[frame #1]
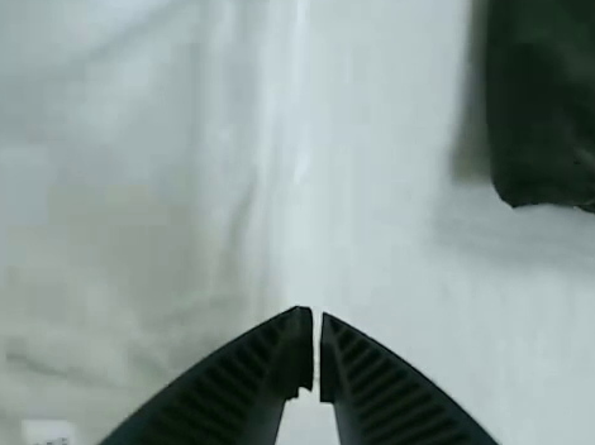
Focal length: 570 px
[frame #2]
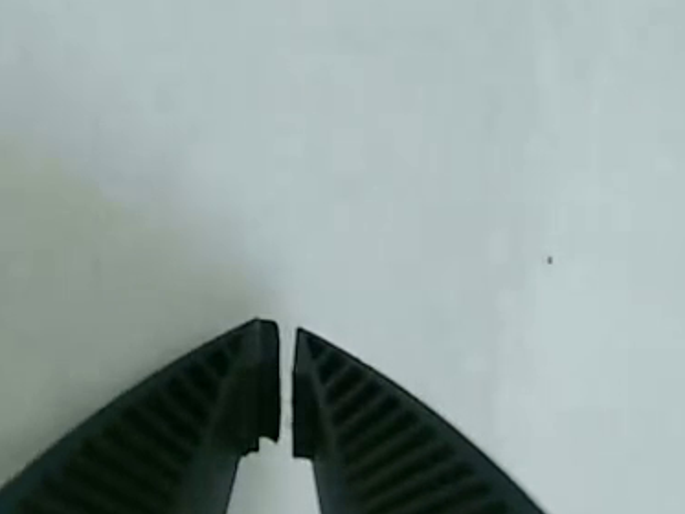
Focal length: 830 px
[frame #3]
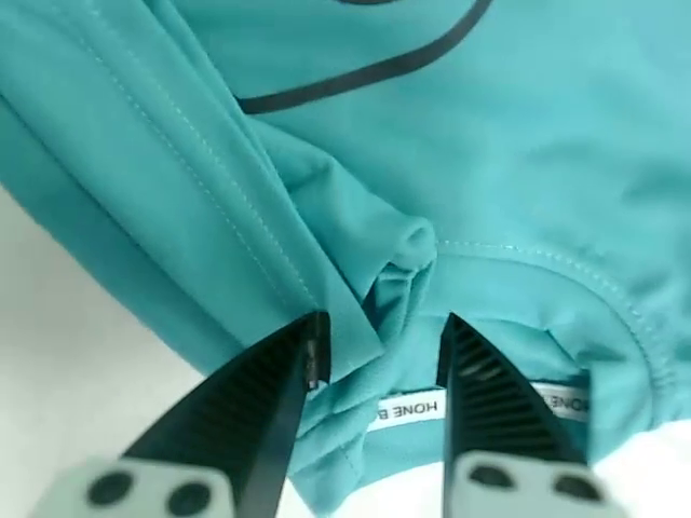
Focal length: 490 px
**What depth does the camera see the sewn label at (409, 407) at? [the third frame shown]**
5.9 in

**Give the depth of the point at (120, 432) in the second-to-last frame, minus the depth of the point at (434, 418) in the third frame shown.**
-1.9 in

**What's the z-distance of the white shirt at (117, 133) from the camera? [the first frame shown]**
6.7 in

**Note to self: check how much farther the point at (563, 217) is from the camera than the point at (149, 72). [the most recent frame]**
0.9 in

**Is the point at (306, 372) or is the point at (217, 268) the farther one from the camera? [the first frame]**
the point at (217, 268)

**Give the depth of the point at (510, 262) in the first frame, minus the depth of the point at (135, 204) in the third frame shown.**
2.0 in

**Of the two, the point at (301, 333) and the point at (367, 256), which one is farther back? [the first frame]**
the point at (367, 256)

